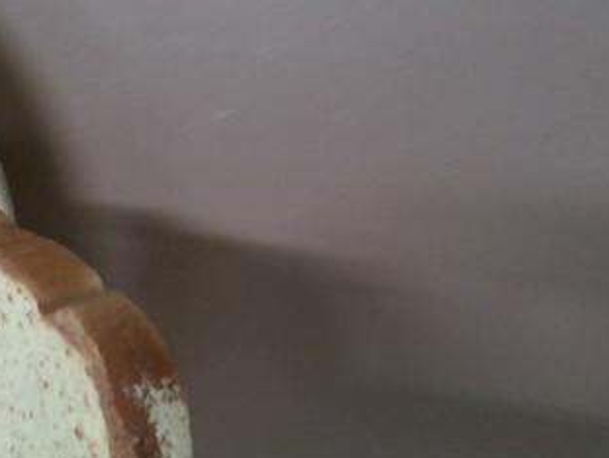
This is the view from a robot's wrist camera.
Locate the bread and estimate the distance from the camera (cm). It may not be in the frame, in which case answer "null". (x=51, y=398), 15 centimetres
